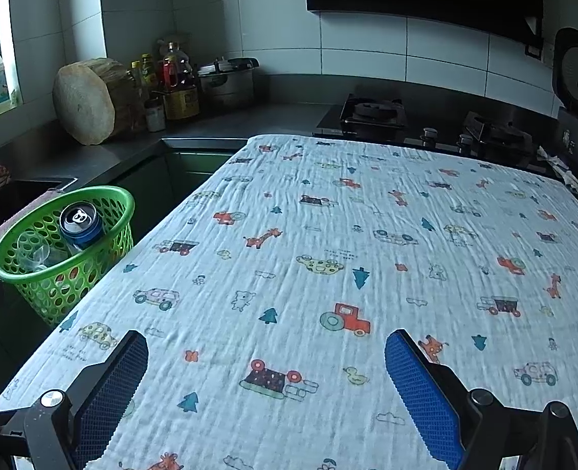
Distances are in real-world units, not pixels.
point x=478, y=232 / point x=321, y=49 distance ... 98.8 centimeters.
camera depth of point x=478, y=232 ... 38.3 centimeters.
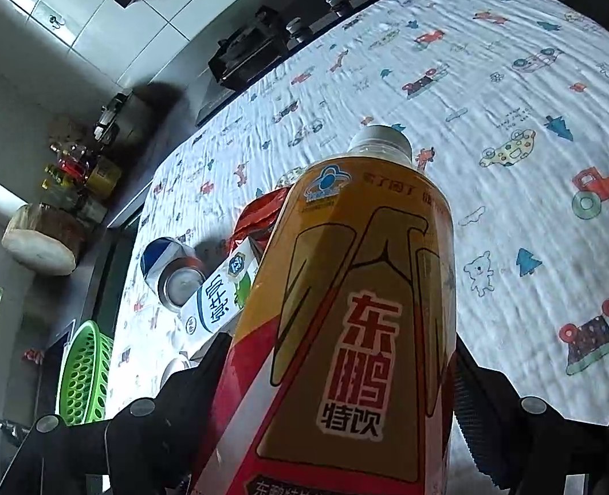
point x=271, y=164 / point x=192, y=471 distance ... 38.9 centimeters.
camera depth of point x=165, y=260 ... 37.8 centimeters.
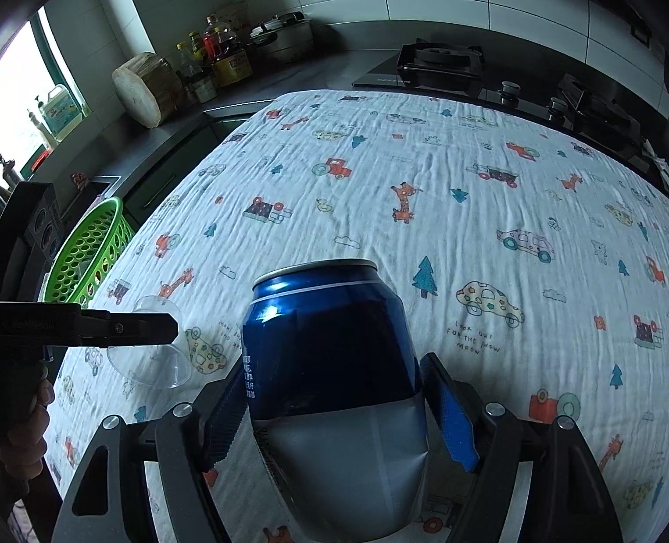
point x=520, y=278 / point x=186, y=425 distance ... 20.8 centimeters.
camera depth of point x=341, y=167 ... 26.7 centimeters.
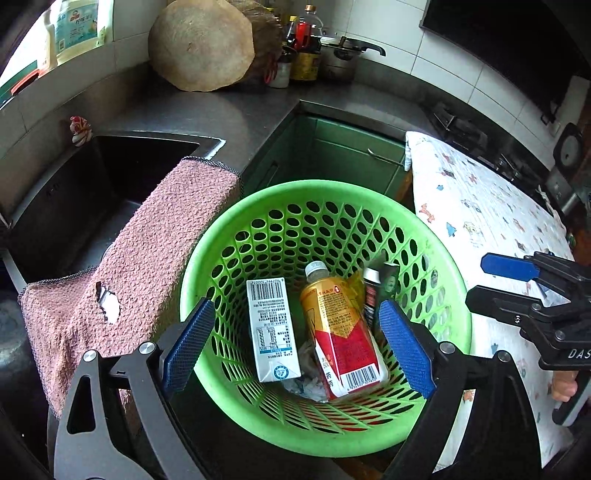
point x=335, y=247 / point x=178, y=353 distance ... 26.6 centimeters.
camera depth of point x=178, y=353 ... 7.1 centimeters.
